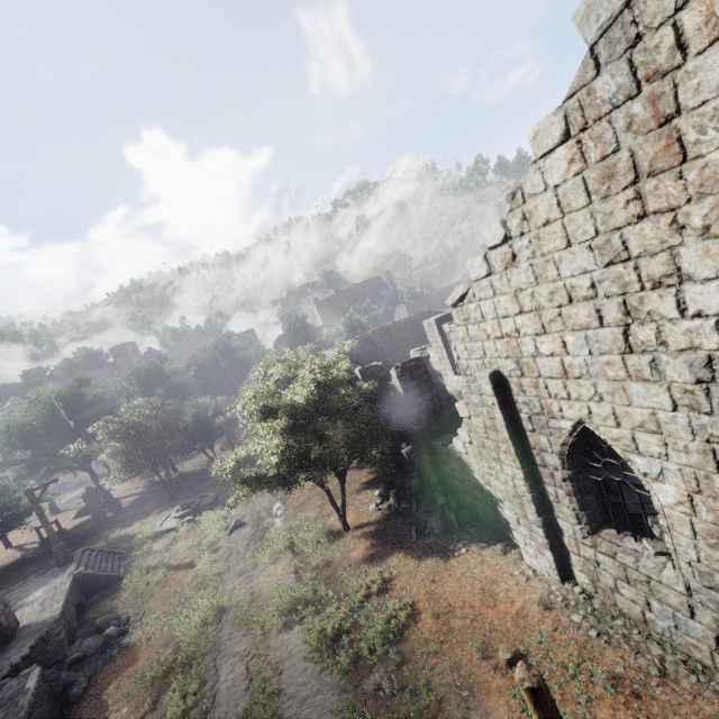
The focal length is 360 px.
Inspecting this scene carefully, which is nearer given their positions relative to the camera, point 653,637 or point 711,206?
point 711,206

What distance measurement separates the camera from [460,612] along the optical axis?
382 inches

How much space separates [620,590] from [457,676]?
4100 millimetres

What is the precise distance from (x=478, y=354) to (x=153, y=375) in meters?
50.5

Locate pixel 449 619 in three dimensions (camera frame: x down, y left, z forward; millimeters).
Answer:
(6957, -2419, 9617)

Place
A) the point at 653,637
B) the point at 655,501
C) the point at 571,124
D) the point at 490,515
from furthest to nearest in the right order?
the point at 490,515 > the point at 653,637 > the point at 655,501 > the point at 571,124

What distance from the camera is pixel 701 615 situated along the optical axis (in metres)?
6.36

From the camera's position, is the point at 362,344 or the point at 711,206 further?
the point at 362,344

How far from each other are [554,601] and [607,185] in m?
9.45

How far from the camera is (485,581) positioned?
10.3 metres

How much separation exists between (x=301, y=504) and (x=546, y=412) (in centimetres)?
1607

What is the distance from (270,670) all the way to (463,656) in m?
5.59

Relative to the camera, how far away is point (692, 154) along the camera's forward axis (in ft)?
13.3

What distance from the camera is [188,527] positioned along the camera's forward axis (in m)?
23.4

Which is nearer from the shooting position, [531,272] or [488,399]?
[531,272]

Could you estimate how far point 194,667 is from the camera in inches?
455

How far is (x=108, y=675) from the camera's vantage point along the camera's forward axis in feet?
42.1

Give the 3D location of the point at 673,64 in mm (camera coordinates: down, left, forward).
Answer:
(-3195, -3402, 3895)

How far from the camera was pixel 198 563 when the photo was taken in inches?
712

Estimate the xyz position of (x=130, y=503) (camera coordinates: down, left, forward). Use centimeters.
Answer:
(1362, 2156, 3391)

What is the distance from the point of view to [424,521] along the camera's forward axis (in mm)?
13695

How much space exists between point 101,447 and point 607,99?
116 ft

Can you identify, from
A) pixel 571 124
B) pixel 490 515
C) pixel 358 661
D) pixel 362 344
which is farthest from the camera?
pixel 362 344
